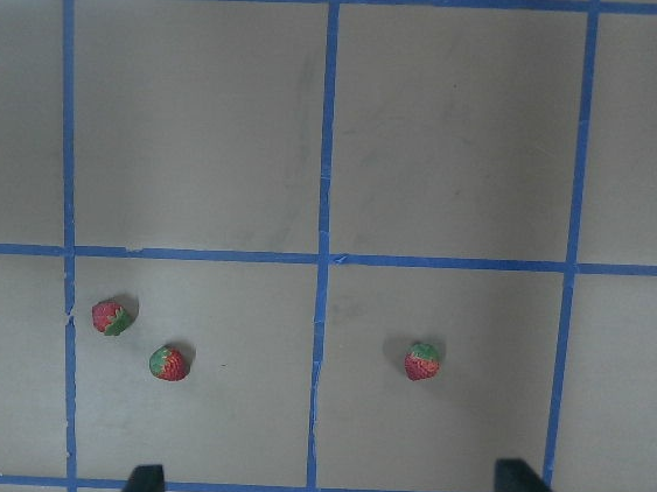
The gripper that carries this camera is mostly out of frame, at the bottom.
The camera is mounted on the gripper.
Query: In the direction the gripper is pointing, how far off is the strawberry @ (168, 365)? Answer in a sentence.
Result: The strawberry @ (168, 365) lies ahead of the gripper tips, along the gripper axis, by 0.341 meters.
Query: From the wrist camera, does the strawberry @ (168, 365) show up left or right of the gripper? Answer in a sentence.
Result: The side of the gripper that the strawberry @ (168, 365) is on is the left.
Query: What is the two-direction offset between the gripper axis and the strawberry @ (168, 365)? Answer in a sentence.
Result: The sideways and vertical offset from the gripper's axis to the strawberry @ (168, 365) is 0.125 meters to the left and 0.058 meters down.
